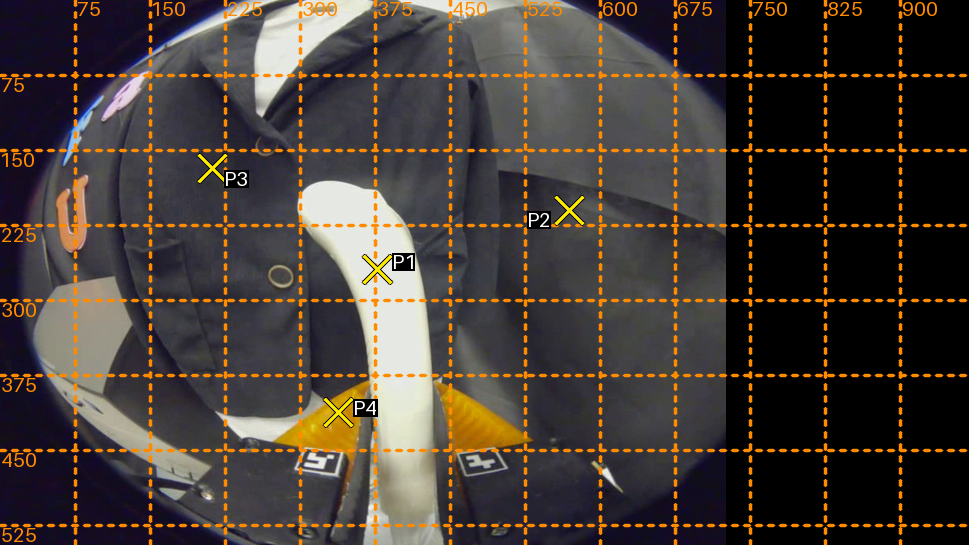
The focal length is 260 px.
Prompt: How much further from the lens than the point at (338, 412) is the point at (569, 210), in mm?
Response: My estimate is 213 millimeters.

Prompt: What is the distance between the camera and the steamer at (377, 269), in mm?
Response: The depth is 122 millimeters.

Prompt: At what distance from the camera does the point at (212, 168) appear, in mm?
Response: Its depth is about 140 millimeters.

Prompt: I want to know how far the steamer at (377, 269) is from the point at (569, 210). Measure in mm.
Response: I'd say 404 millimeters.

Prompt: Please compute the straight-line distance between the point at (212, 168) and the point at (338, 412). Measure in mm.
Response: I'd say 185 millimeters.

